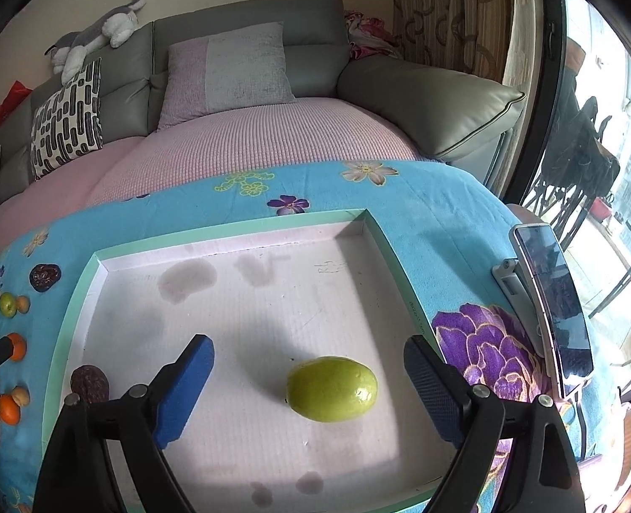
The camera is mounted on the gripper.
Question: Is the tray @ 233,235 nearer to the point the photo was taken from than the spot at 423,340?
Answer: nope

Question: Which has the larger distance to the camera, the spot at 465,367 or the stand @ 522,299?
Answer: stand @ 522,299

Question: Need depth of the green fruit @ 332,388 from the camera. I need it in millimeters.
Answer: 117

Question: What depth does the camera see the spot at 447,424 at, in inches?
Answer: 2.5

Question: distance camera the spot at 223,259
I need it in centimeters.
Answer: 23.1

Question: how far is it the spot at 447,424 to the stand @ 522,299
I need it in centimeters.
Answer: 20.3

